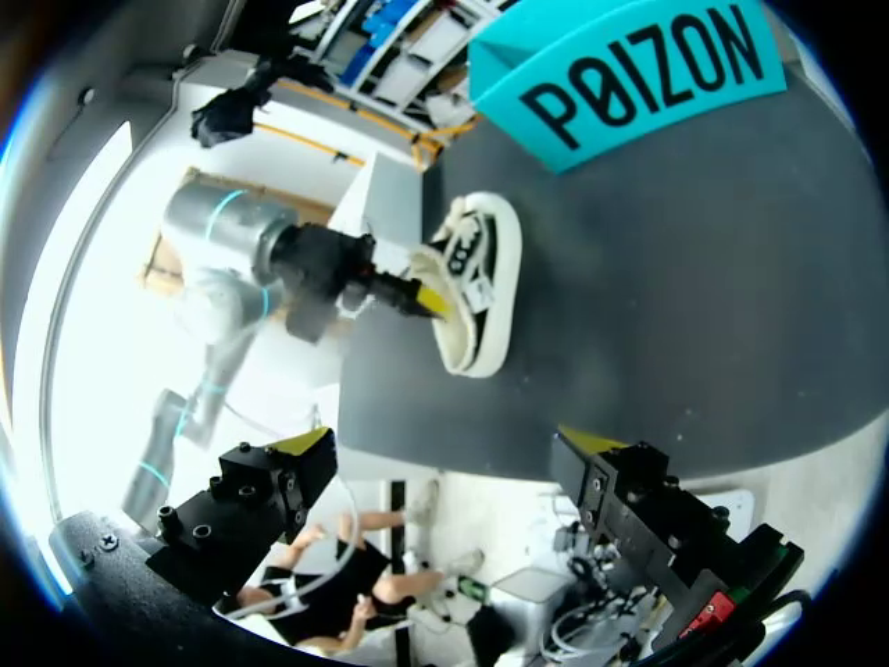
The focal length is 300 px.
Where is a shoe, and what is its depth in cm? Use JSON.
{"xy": [470, 263], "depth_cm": 33.3}
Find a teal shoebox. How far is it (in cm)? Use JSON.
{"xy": [585, 107], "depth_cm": 22.2}
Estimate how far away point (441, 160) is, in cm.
62.3
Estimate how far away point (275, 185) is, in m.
1.586
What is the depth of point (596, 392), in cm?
24.4
